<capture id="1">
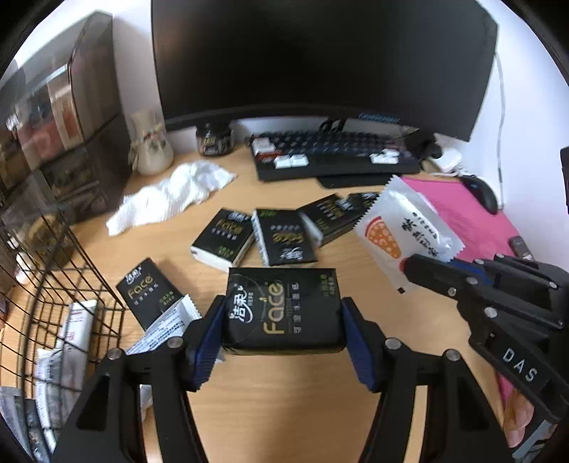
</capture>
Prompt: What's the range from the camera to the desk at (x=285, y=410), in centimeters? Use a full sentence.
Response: The distance between the lens and the desk at (x=285, y=410) is 12.7 cm.

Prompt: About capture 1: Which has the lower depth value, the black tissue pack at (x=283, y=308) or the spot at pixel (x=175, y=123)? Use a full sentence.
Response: Of the spot at pixel (x=175, y=123) and the black tissue pack at (x=283, y=308), the one nearer the lens is the black tissue pack at (x=283, y=308).

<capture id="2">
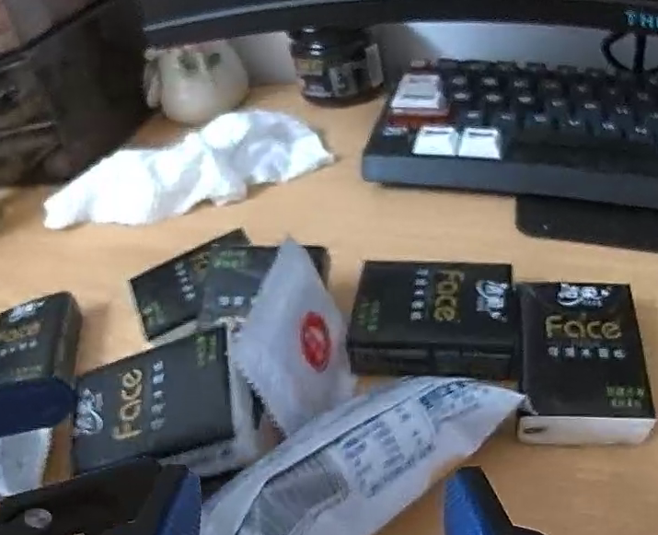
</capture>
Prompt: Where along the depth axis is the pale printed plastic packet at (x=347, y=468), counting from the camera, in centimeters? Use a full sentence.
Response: From where the picture was taken, the pale printed plastic packet at (x=347, y=468) is about 14.9 cm away.

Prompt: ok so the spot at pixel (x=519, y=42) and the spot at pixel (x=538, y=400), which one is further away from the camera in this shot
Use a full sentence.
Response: Between the spot at pixel (x=519, y=42) and the spot at pixel (x=538, y=400), the greater distance from the camera belongs to the spot at pixel (x=519, y=42).

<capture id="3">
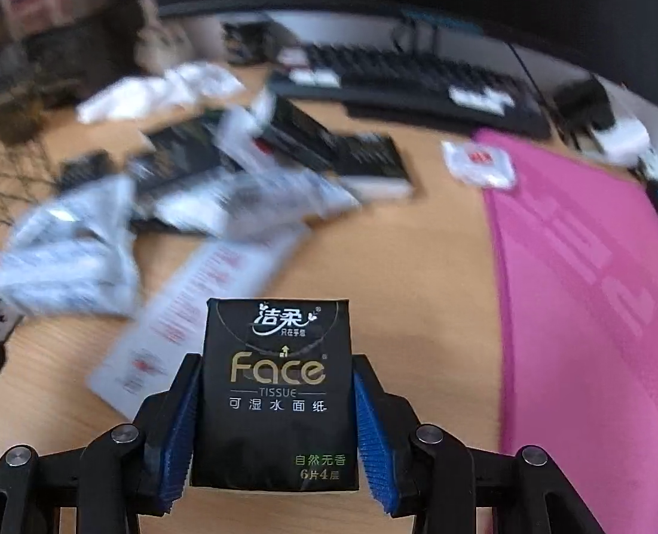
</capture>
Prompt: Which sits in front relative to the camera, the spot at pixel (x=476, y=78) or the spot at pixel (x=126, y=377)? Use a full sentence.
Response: Weighing the spot at pixel (x=476, y=78) against the spot at pixel (x=126, y=377) for camera distance, the nearer is the spot at pixel (x=126, y=377).

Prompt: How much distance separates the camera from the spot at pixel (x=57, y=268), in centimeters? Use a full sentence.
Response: The distance between the lens and the spot at pixel (x=57, y=268) is 17.3 cm.

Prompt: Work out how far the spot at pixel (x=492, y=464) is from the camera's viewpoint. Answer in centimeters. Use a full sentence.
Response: From the lens, the spot at pixel (x=492, y=464) is about 7.3 cm away.

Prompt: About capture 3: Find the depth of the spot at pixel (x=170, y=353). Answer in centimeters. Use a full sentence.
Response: The range from the camera to the spot at pixel (x=170, y=353) is 16.7 cm.

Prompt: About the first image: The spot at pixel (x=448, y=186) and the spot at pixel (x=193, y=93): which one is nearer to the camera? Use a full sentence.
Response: Between the spot at pixel (x=448, y=186) and the spot at pixel (x=193, y=93), the one closer to the camera is the spot at pixel (x=193, y=93).

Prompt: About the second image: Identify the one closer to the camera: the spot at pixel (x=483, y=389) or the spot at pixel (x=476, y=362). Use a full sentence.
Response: For the spot at pixel (x=483, y=389) versus the spot at pixel (x=476, y=362), closer to the camera is the spot at pixel (x=483, y=389).

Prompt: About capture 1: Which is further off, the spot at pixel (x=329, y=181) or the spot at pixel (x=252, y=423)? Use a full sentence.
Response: As for the spot at pixel (x=329, y=181) and the spot at pixel (x=252, y=423), the farther away is the spot at pixel (x=329, y=181).

